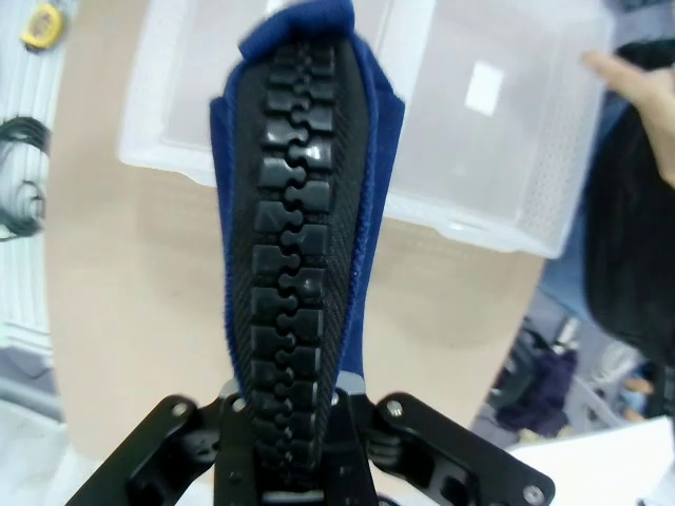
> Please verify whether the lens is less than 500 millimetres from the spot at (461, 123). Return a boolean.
True
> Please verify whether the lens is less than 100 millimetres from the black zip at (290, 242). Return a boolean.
True
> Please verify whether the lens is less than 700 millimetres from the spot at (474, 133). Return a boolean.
True
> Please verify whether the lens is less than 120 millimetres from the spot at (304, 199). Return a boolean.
True
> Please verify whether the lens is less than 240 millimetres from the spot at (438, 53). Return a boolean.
False
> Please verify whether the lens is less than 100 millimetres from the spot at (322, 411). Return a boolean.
True
